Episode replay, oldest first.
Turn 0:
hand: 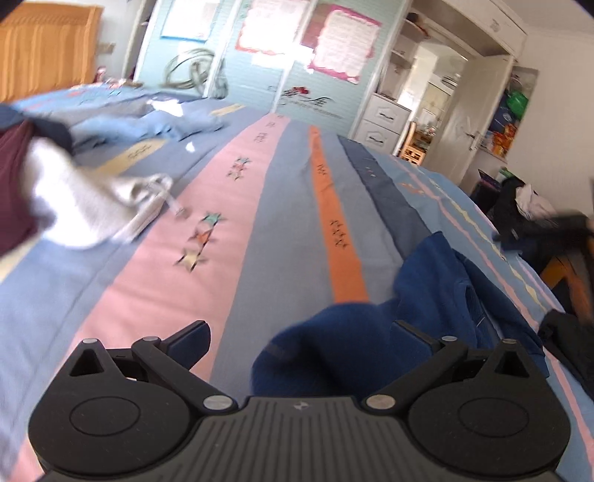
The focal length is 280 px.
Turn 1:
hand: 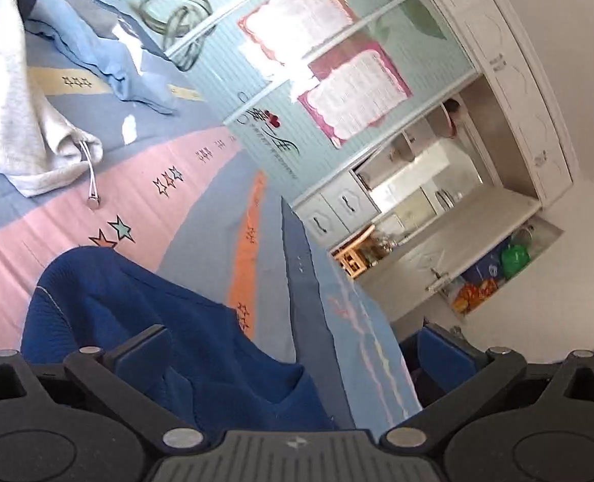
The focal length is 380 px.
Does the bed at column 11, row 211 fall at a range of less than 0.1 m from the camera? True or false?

false

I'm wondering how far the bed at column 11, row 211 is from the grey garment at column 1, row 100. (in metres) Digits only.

0.090

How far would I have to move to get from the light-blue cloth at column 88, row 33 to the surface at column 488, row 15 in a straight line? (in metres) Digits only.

2.576

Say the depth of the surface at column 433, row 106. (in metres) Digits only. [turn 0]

4.322

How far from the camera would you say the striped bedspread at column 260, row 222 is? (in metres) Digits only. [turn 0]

0.397

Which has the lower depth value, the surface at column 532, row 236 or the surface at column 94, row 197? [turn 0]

surface at column 94, row 197

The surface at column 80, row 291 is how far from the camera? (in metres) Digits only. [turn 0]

0.199

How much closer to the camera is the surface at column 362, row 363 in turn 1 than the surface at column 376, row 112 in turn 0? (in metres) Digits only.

1.158

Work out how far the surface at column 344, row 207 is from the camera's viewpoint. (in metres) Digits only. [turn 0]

0.551

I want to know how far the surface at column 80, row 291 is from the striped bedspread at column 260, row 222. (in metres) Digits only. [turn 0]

0.260

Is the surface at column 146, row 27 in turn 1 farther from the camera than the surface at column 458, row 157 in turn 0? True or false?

false

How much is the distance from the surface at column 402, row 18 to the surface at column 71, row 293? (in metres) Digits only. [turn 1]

2.511

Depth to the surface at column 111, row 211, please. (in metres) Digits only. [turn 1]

0.386

